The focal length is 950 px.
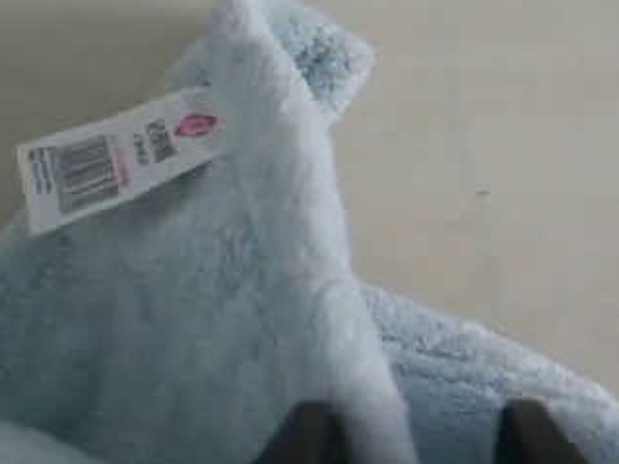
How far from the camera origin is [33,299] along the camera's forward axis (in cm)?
25.7

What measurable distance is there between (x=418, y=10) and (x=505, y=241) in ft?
0.23

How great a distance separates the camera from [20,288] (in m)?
0.26

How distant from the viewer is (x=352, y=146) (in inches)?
10.68

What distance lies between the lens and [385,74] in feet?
0.89

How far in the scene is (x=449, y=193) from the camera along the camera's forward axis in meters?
0.27

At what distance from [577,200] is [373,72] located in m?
0.07

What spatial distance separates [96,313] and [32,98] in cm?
6.2

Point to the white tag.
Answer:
[121, 158]

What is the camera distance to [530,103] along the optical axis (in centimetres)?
27.2

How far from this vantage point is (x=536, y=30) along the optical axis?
27.1 cm

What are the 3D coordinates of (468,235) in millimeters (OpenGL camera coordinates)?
(46, -1, -273)

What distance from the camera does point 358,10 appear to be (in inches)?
10.62

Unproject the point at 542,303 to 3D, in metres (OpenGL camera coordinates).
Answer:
(0.068, -0.021, -0.274)

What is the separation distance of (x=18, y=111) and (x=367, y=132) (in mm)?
94
